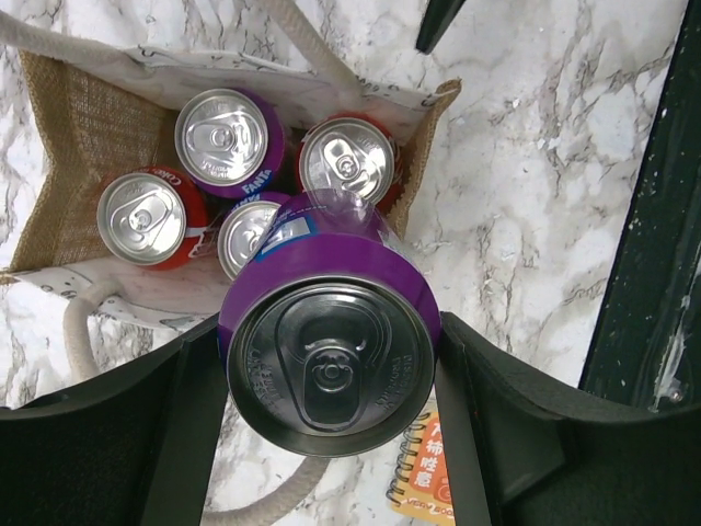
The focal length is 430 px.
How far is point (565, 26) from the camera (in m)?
0.335
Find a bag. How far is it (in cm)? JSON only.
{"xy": [105, 103], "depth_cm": 25.7}
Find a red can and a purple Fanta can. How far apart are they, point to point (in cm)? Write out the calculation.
Red can: at (157, 224), depth ≈ 25.0 cm
Purple Fanta can: at (330, 318), depth ≈ 11.0 cm
Gap across the image ≈ 11.6 cm
Depth gap = 25.0 - 11.0 = 14.0 cm
Distance = sqrt(gap across the image^2 + depth gap^2) = sqrt(11.6^2 + 14.0^2) = 18.2 cm
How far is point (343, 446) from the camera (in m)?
0.121
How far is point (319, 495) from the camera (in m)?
0.394
